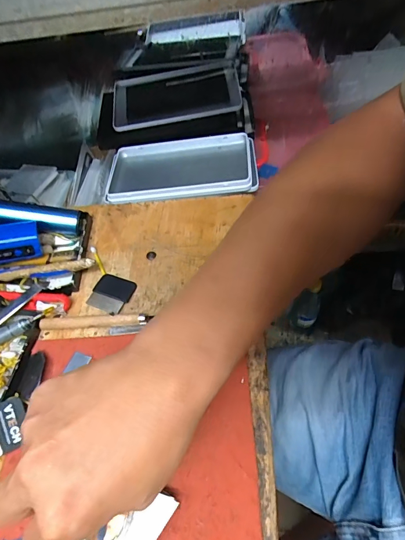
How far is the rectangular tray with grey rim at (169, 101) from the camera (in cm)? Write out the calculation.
Endpoints: (112, 109), (239, 83)
Real span ≈ 18.6 cm
Span in the image = sqrt((239 - 112)^2 + (109 - 83)^2) = 130 px
Focal length ≈ 360 px
Distance = focal length * real span / span in the image = 360 * 18.6 / 130 = 51.5 cm
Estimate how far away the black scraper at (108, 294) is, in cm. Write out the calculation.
Endpoints: (122, 277), (104, 313)
Real span ≈ 3.9 cm
Span in the image = sqrt((122 - 104)^2 + (313 - 277)^2) = 40 px
Distance = focal length * real span / span in the image = 360 * 3.9 / 40 = 35.1 cm
